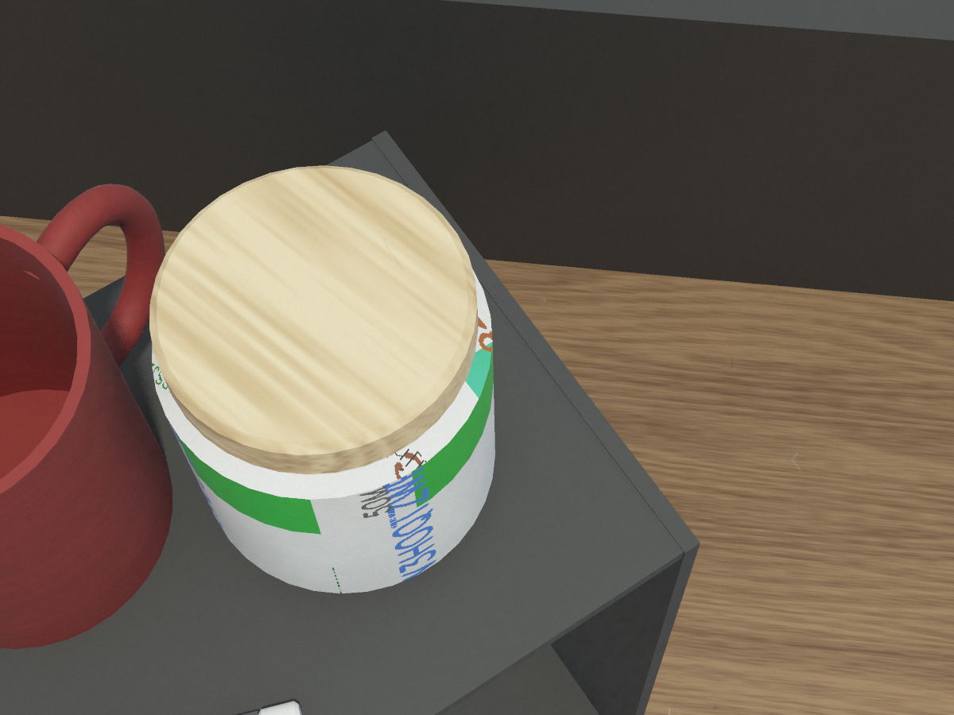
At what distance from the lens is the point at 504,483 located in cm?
42.8

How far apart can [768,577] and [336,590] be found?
319mm

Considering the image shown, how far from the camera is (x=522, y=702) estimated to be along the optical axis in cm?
65.0

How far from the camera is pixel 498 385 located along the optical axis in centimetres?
44.1

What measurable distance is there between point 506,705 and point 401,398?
34.4 centimetres

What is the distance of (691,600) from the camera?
0.67 metres

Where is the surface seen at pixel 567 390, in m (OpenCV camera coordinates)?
(0.026, 0.009, 0.439)

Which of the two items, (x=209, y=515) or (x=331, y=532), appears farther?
(x=209, y=515)

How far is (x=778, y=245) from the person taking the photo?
2.326 feet

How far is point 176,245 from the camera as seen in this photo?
353 millimetres

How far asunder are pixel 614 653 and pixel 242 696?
19.2 centimetres

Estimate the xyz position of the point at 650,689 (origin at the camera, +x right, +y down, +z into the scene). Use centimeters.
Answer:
(6.3, 12.0, 55.9)

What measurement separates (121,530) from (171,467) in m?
0.05

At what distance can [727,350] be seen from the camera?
0.73 metres

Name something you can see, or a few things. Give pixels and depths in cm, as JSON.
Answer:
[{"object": "jar", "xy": [328, 375], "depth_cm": 33.8}]

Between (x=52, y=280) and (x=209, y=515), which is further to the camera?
(x=209, y=515)

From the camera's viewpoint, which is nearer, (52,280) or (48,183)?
(52,280)

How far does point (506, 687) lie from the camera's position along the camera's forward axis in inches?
25.71
